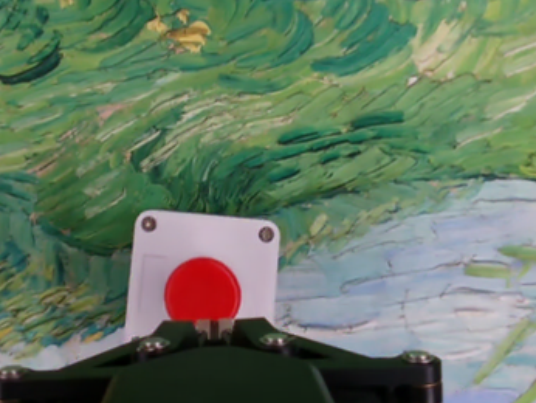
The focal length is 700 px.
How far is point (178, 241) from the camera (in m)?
0.343
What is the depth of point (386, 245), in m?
0.413
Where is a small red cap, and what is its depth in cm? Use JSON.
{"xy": [202, 285], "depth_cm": 31.4}
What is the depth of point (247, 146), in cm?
41.5
